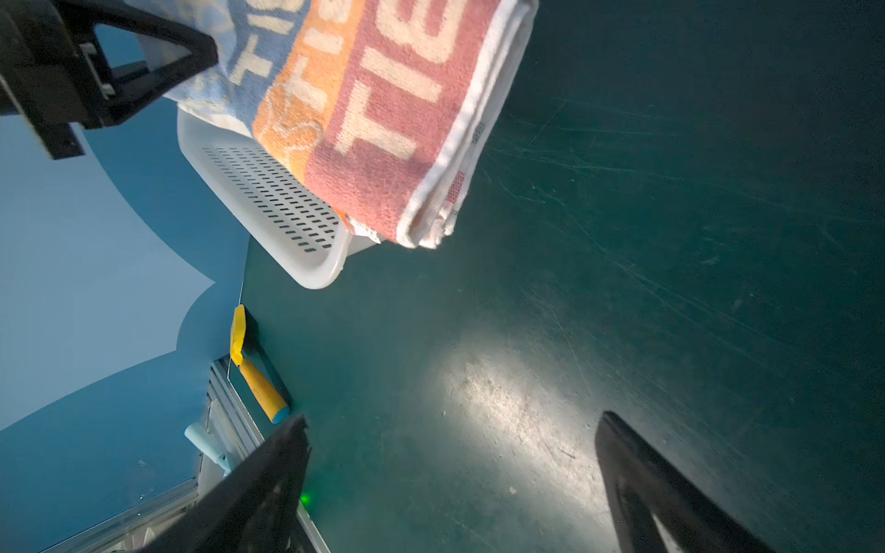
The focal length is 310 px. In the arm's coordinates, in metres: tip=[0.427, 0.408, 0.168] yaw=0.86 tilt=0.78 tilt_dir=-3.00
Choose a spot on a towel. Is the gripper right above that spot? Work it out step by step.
Towel: at (367, 89)
Spot straight below the gripper: (568, 340)
Error right in the picture ≈ -0.071 m
Error up in the picture ≈ 0.134 m
Picture right, in the arm's axes = (cos(yaw), sin(yaw)) = (cos(0.86), sin(0.86)) = (0.652, 0.758)
Picture up, in the arm's axes = (-sin(yaw), cos(yaw)) = (-0.758, 0.652)
Move = error right × picture right + error up × picture up = -0.071 × (0.652, 0.758) + 0.134 × (-0.758, 0.652) = (-0.148, 0.034) m
Target = tip + move = (0.427, 0.408) + (-0.148, 0.034) = (0.279, 0.442) m
Length of the move = √((-0.148)² + 0.034²) = 0.152 m
Lined up (within 0.02 m)? 0.152 ≥ 0.02, so no
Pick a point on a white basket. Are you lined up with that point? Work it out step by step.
White basket: at (293, 223)
Spot straight below the gripper: (568, 340)
Error right in the picture ≈ -0.202 m
Error up in the picture ≈ 0.081 m
Picture right, in the arm's axes = (cos(yaw), sin(yaw)) = (cos(0.86), sin(0.86)) = (0.652, 0.758)
Picture up, in the arm's axes = (-sin(yaw), cos(yaw)) = (-0.758, 0.652)
Move = error right × picture right + error up × picture up = -0.202 × (0.652, 0.758) + 0.081 × (-0.758, 0.652) = (-0.193, -0.100) m
Target = tip + move = (0.427, 0.408) + (-0.193, -0.100) = (0.234, 0.308) m
Length of the move = √((-0.193)² + (-0.100)²) = 0.217 m
Lined up (within 0.02 m)? 0.217 ≥ 0.02, so no
